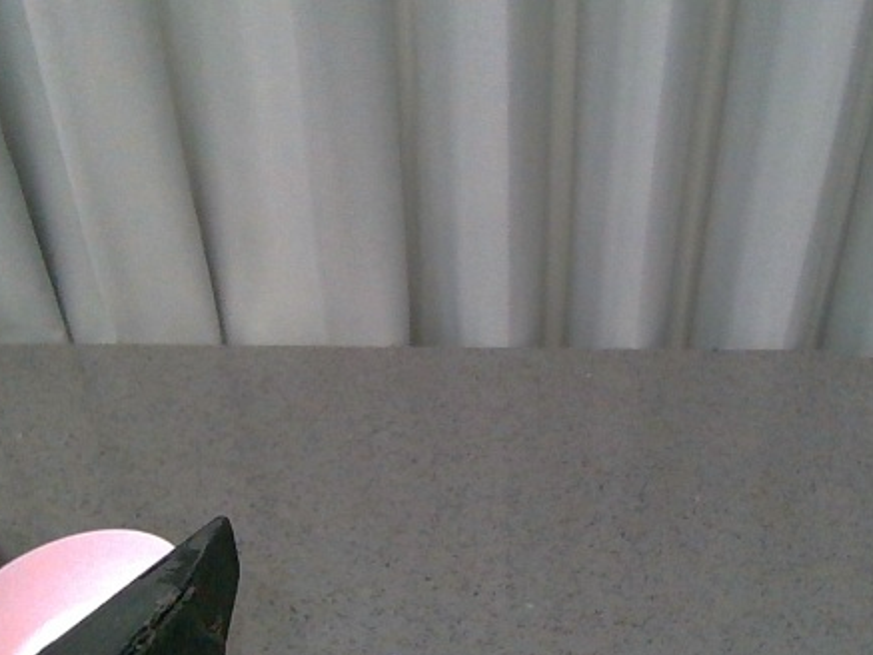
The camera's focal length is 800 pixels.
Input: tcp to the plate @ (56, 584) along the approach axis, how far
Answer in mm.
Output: about 243 millimeters
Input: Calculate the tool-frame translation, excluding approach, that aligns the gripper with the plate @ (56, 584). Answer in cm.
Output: left: 24.8 centimeters; down: 26.1 centimeters
